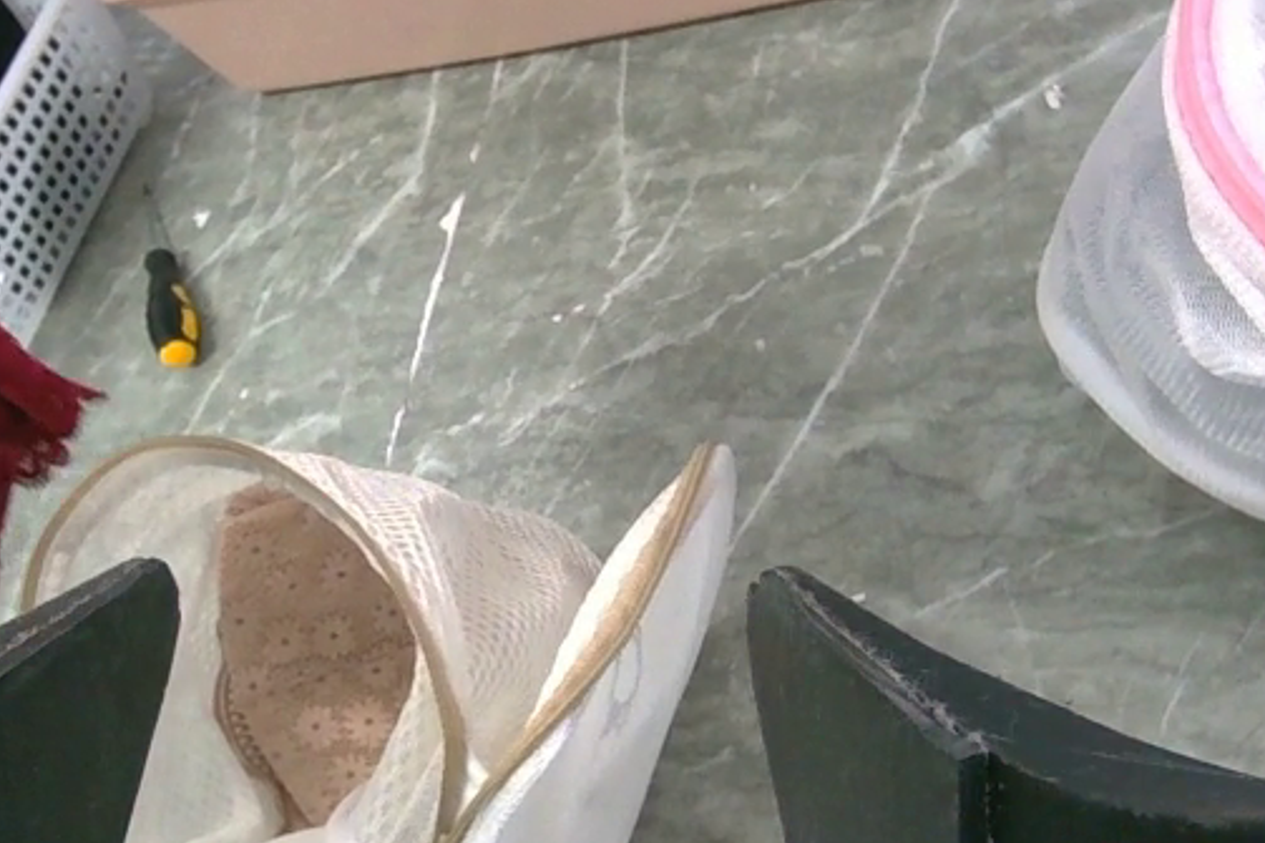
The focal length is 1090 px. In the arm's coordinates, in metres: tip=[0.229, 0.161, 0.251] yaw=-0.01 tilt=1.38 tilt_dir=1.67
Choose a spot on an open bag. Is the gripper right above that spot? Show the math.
Open bag: pixel (536, 610)
Spot straight below the gripper: (870, 832)
Offset right in the picture ≈ -0.054 m
Offset up in the picture ≈ 0.044 m
Picture right, in the arm's axes = (cos(yaw), sin(yaw)) = (cos(-0.01), sin(-0.01)) = (1.000, -0.010)
Picture up, in the arm's axes = (-sin(yaw), cos(yaw)) = (0.010, 1.000)
Move = offset right × picture right + offset up × picture up = -0.054 × (1.000, -0.010) + 0.044 × (0.010, 1.000) = (-0.054, 0.045) m
Target = tip + move = (0.229, 0.161) + (-0.054, 0.045) = (0.175, 0.206) m
Distance to move = √((-0.054)² + 0.045²) = 0.070 m
Lined up (within 0.02 m)? 0.070 ≥ 0.02, so no
